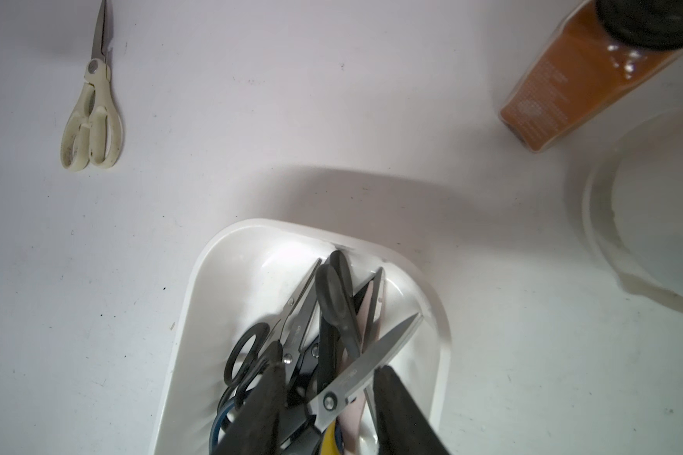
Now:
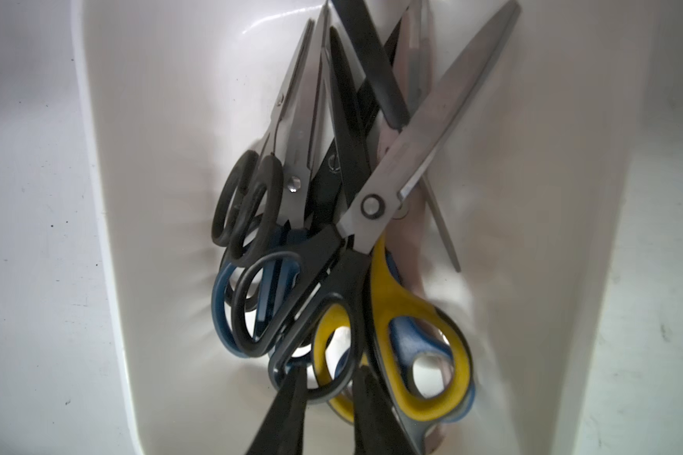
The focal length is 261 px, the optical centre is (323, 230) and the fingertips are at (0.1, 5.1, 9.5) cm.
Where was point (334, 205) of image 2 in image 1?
[309, 378]
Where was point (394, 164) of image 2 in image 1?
[346, 382]
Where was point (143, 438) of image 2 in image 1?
out of view
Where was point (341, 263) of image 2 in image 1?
[305, 433]
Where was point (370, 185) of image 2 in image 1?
[330, 387]
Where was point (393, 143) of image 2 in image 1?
[348, 367]
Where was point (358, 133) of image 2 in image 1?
[332, 342]
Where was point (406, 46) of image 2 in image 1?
[368, 301]
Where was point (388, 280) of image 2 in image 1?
[332, 451]
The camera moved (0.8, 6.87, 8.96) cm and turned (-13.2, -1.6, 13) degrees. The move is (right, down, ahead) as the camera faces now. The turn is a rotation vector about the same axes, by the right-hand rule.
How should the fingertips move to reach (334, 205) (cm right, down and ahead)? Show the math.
In image 1: (309, 378)
Lens distortion: small, but non-square pixels can throw off triangulation
Depth ≈ 11.4 cm
Right of the camera = (x - centre x) * depth / focal length = (334 - 323) * 11.4 / 261 = 0.5 cm
Down from the camera = (y - centre y) * depth / focal length = (205 - 230) * 11.4 / 261 = -1.1 cm
Offset = (right, down, depth) - fingertips = (0.5, -1.1, 11.4) - (0.1, 5.1, 9.5) = (0.4, -6.2, 1.9) cm
Would the fingertips close on that exact spot? no
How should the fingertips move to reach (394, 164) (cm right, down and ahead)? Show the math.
In image 1: (346, 382)
Lens distortion: small, but non-square pixels can throw off triangulation
Depth ≈ 9.2 cm
Right of the camera = (x - centre x) * depth / focal length = (394 - 323) * 9.2 / 261 = 2.5 cm
Down from the camera = (y - centre y) * depth / focal length = (164 - 230) * 9.2 / 261 = -2.3 cm
Offset = (right, down, depth) - fingertips = (2.5, -2.3, 9.2) - (0.1, 5.1, 9.5) = (2.4, -7.4, -0.3) cm
Would the fingertips close on that exact spot? no
